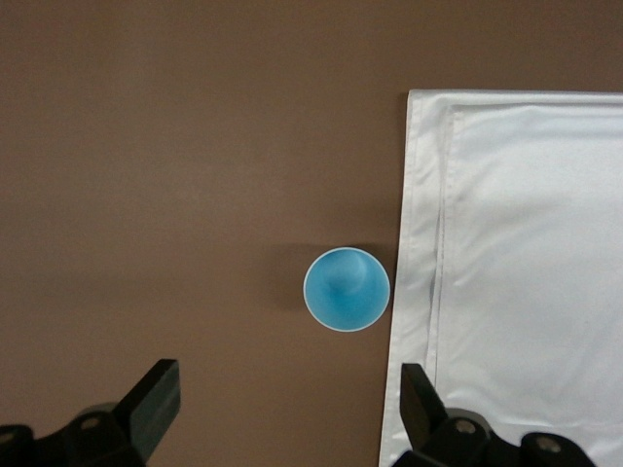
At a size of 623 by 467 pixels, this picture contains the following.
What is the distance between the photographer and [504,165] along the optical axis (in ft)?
1.306

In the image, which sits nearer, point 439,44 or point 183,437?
point 439,44

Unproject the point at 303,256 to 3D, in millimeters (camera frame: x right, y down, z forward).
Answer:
(-12, 21, 417)

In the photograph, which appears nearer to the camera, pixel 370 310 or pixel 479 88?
pixel 370 310

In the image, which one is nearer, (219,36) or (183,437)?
(219,36)

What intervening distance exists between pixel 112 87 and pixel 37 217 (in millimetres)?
169

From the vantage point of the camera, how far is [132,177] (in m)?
0.414

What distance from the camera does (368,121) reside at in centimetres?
40.1

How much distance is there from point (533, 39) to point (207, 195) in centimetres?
38.0

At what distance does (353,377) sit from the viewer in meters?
0.429

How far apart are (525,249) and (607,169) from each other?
0.119 m

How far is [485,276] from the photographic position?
1.348 ft

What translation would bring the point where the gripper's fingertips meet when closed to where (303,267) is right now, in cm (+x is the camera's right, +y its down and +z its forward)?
(-0.2, -3.0, 25.4)

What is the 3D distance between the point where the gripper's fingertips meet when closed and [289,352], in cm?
27.3

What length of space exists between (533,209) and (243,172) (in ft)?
1.034

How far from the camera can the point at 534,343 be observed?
41.7 cm

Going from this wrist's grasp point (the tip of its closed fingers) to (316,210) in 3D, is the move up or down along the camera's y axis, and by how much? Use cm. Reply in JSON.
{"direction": "up", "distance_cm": 9.2}

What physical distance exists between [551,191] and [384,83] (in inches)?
8.34

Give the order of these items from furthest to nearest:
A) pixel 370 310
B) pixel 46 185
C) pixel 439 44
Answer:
pixel 46 185 > pixel 439 44 > pixel 370 310

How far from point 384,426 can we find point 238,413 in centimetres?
17.1

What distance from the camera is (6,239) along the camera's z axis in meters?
0.424

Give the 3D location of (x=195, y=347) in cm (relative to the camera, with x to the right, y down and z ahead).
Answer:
(-13.6, 12.6, 43.0)

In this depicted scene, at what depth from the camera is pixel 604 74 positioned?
0.388 metres

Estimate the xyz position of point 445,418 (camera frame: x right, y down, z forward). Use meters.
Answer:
(0.039, 0.055, 0.113)

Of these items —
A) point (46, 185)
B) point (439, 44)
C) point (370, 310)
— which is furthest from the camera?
point (46, 185)

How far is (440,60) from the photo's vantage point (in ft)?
1.288

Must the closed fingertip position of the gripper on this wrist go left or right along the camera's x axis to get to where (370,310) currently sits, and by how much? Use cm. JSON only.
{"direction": "right", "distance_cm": 6.4}
